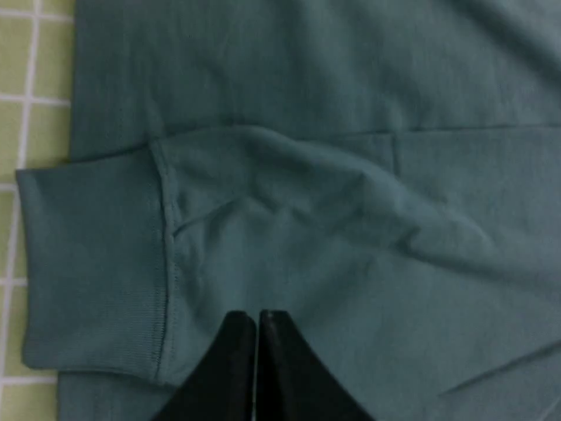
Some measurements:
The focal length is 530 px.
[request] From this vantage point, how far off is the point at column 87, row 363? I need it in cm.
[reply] About 21 centimetres from the camera.
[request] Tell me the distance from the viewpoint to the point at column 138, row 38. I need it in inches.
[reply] 9 inches from the camera.
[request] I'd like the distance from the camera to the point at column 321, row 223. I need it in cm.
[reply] Approximately 25 centimetres.
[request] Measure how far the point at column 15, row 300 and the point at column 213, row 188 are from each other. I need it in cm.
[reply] Roughly 9 centimetres.
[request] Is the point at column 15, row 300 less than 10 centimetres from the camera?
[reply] no
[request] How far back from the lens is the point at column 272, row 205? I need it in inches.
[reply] 10 inches, roughly.
